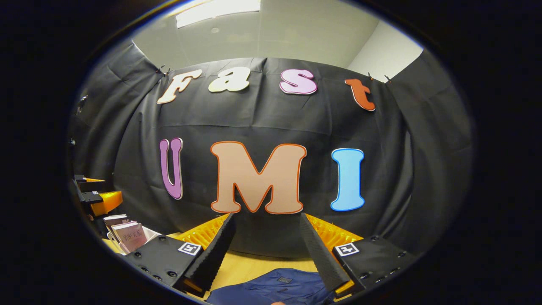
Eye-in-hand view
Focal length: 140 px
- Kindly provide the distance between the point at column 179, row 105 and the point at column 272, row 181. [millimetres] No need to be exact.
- 586 millimetres
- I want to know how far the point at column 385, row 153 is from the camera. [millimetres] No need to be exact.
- 461 millimetres
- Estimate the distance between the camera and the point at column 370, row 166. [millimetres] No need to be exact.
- 465 millimetres
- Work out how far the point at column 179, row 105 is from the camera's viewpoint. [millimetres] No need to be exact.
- 503 millimetres
